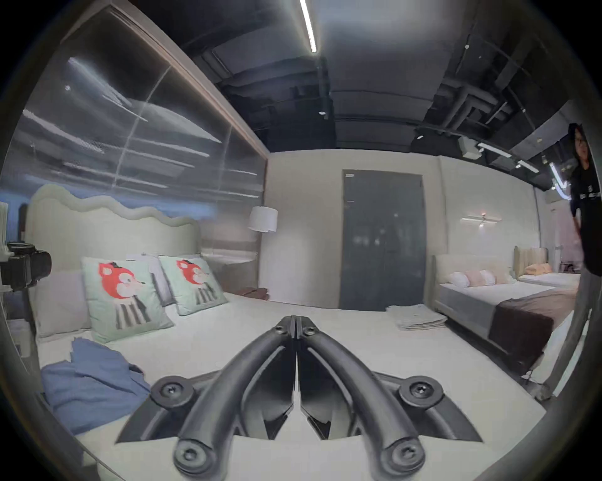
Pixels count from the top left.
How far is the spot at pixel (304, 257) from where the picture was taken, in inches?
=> 114.0 inches
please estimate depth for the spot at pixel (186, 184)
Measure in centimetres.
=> 141.1 centimetres
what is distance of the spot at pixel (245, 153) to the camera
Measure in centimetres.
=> 243.3 centimetres
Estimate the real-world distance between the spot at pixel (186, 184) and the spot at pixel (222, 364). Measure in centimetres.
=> 156.3 centimetres
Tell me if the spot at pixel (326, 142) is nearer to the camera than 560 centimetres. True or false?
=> true
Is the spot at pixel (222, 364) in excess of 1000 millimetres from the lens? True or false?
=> false
